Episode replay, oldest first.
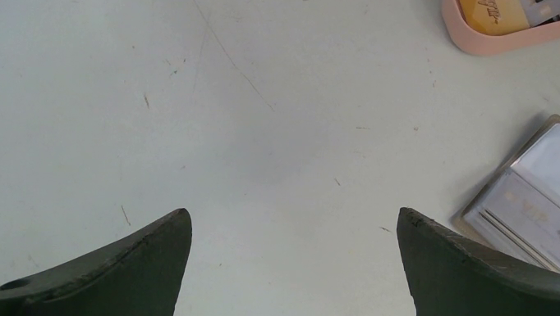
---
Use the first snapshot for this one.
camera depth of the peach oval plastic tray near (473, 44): 0.373 metres
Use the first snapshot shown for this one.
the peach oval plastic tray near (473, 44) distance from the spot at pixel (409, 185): 0.167 metres
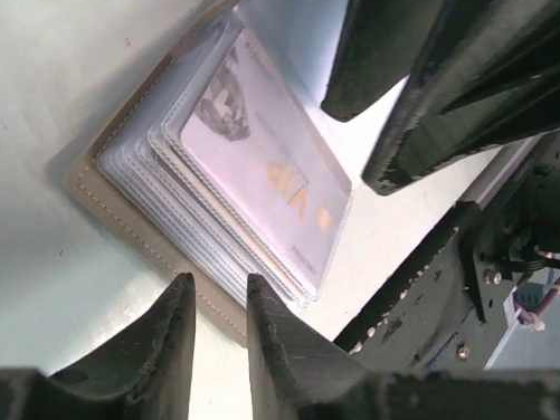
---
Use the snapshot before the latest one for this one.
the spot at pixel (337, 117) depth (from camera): 0.400 metres
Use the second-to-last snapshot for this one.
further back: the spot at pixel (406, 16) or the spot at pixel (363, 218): The spot at pixel (406, 16)
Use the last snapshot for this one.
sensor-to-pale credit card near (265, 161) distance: 0.166 metres
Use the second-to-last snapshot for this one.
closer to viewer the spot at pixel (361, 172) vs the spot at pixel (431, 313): The spot at pixel (431, 313)
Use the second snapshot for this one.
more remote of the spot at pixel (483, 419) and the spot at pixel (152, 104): The spot at pixel (152, 104)
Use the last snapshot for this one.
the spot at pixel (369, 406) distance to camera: 0.036 metres
